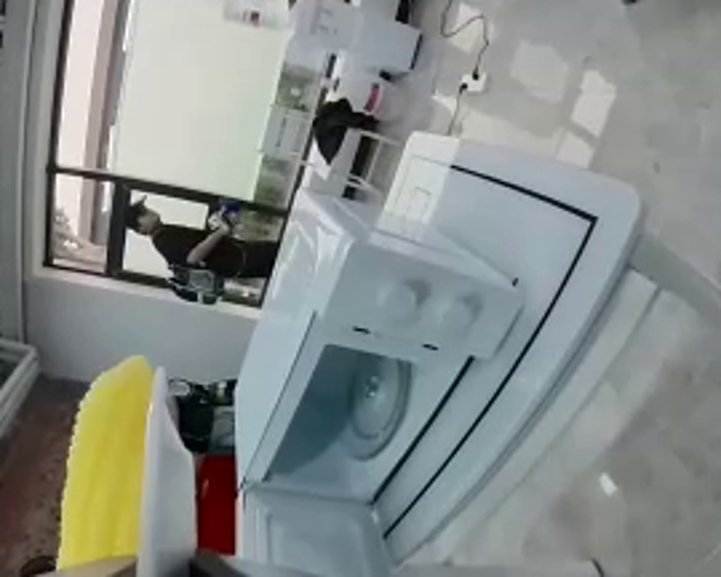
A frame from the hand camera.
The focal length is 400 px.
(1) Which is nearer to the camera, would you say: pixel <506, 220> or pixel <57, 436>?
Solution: Pixel <506, 220>
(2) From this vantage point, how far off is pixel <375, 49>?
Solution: 273.1 centimetres
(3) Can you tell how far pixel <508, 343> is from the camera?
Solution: 54.5 centimetres
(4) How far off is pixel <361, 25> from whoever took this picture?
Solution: 264.4 centimetres
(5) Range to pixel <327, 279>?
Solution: 47.3 centimetres
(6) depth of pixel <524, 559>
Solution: 46.1 centimetres
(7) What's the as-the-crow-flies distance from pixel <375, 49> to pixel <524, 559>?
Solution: 296.6 centimetres
